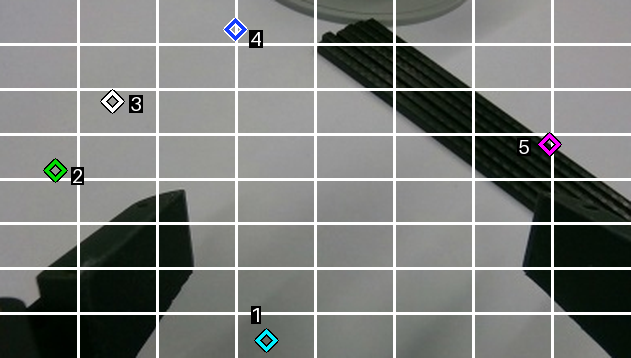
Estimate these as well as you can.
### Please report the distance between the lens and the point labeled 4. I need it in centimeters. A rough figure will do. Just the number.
19

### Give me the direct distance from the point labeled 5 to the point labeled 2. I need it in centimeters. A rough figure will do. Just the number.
21

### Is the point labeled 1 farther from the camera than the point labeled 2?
Nope.

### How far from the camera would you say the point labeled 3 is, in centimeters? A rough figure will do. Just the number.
16

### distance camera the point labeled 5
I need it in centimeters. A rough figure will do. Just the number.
15

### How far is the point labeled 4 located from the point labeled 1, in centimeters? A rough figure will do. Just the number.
16

